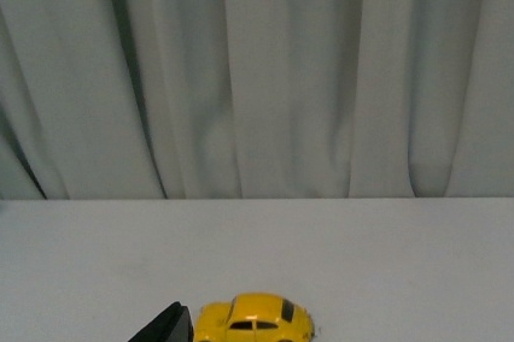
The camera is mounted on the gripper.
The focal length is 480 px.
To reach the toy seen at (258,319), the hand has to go left.
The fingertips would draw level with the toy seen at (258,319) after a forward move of 7.9 in.
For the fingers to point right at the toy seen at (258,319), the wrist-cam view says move down.
